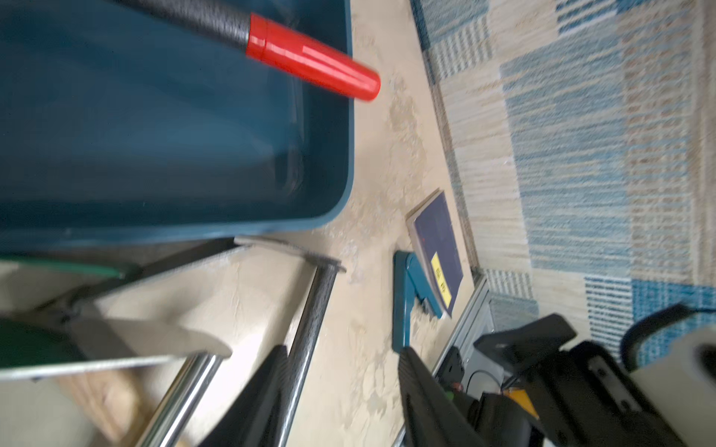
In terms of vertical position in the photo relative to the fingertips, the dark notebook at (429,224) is further up.
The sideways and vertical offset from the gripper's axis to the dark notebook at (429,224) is 14 centimetres to the right and 12 centimetres down.
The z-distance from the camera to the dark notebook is 44 centimetres.
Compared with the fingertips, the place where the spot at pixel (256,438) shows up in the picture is lower.
